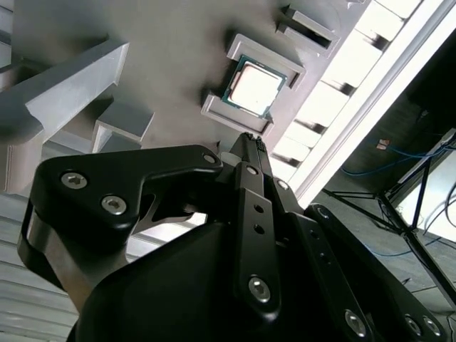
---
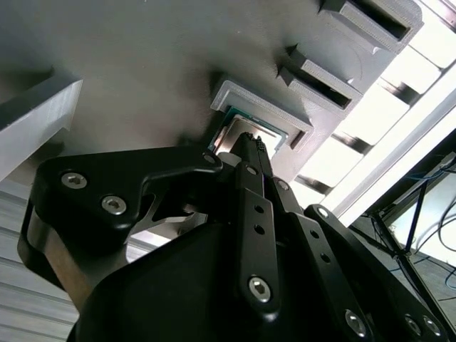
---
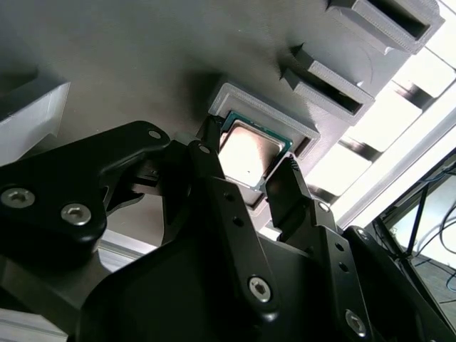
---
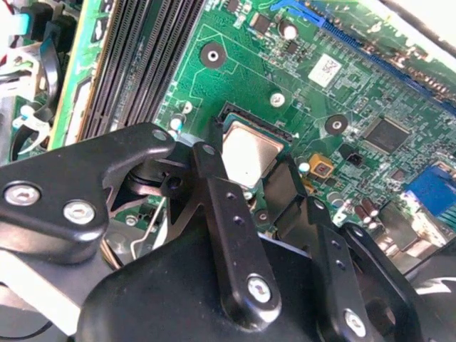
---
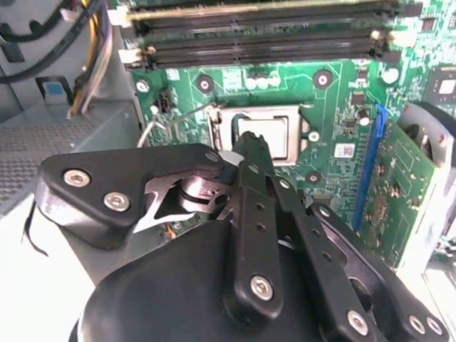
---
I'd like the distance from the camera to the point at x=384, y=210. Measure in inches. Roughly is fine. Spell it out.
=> Seven inches.
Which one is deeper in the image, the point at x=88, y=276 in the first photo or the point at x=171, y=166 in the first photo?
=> The point at x=171, y=166 in the first photo.
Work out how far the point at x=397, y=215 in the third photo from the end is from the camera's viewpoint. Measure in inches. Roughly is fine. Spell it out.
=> Forty-five inches.
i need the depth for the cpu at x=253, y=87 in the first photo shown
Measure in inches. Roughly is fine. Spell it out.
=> Eight inches.
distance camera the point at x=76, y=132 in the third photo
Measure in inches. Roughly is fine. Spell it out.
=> Six inches.
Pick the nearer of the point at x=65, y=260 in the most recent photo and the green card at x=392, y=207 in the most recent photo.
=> The point at x=65, y=260 in the most recent photo.
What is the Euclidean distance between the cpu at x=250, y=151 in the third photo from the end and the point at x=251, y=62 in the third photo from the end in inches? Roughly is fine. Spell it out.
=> Two inches.
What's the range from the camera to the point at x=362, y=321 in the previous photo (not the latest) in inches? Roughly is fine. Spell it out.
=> Three inches.
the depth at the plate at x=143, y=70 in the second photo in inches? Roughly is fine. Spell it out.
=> Six inches.
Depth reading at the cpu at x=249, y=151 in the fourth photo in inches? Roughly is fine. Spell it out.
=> Six inches.
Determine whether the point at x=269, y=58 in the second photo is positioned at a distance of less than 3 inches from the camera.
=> No.
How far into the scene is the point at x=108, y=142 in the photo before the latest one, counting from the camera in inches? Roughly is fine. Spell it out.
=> Four inches.
